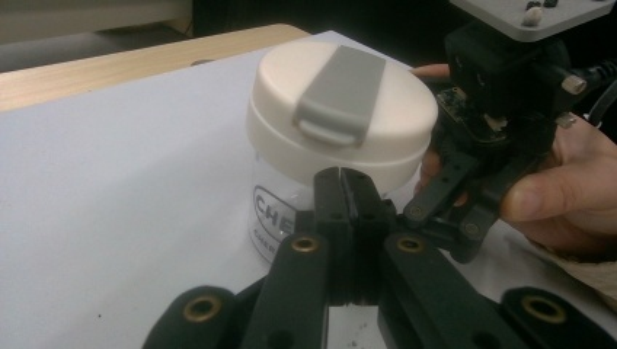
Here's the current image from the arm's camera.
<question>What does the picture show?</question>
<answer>A black gripper is in front of a clear jar with a white and grey lid on a white surface, while a hand holds another black gripper device beside it.</answer>
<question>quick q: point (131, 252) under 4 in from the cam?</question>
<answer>No</answer>
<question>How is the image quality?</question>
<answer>The photo is somewhat dim, grainy and soft.</answer>
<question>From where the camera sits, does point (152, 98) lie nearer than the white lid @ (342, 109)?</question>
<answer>No</answer>
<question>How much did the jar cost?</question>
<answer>Can't tell from the photo.</answer>
